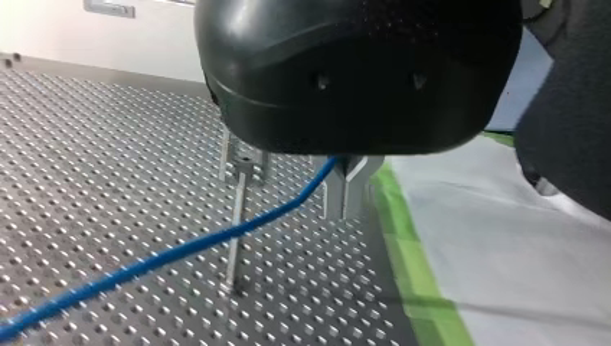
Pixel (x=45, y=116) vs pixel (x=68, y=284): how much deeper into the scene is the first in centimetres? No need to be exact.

~21cm.

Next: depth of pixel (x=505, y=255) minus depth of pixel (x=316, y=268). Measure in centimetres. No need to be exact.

~9cm.

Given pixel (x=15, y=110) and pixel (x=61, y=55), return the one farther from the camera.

Pixel (x=61, y=55).

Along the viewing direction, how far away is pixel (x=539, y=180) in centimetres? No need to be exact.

~73cm.

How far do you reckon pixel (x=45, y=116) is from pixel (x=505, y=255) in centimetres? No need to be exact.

~58cm.

